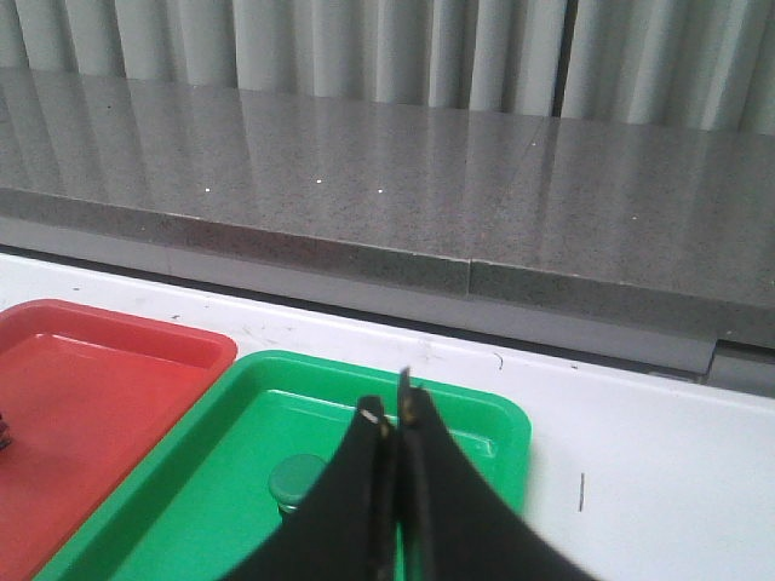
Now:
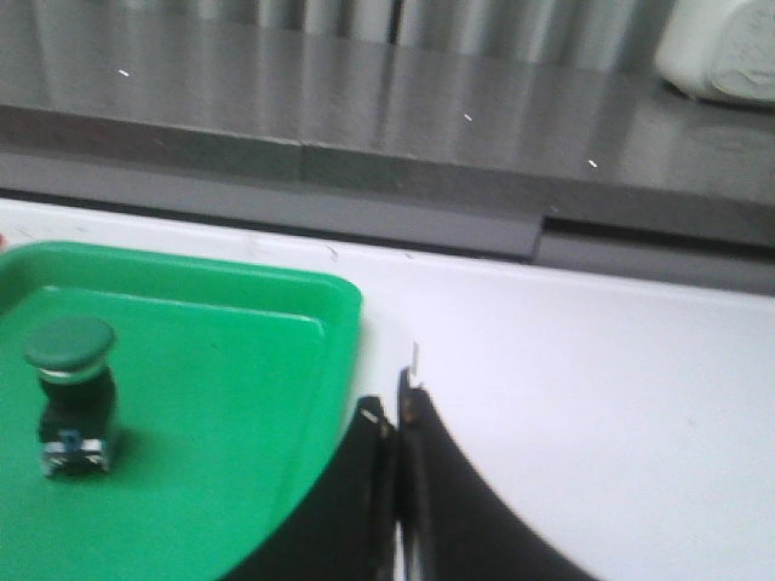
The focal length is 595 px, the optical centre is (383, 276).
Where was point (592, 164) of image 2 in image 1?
[770, 283]
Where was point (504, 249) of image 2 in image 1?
[672, 363]
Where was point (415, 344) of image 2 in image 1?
[583, 475]
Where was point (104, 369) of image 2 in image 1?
hidden
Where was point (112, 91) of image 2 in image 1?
[311, 205]
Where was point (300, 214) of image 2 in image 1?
[469, 319]
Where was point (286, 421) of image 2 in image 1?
hidden
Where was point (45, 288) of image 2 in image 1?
[264, 391]
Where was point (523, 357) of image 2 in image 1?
[691, 495]
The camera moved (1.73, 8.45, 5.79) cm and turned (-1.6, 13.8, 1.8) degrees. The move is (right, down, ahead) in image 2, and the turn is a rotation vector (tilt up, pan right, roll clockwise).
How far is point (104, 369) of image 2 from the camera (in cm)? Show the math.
In image 1: hidden, so can't triangulate
Depth by eye ≈ 27.9 cm
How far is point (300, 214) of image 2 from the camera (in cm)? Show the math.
In image 1: (469, 319)
Lens distortion: small
With the camera's turn undone = (469, 319) rotated by (1.6, -13.8, -1.8) degrees = (326, 302)
Disparity in y = 302 − 214 = 88 px
Pixels from centre = 302 − 276 = 26 px
Depth = (focal length × move down − pixels from centre × move ahead) ÷ disparity = (595 × 8.45 − 26 × 5.79) ÷ 88 = (5027.75 − 150.54) ÷ 88 = 4877.21 ÷ 88 = 55.4 cm
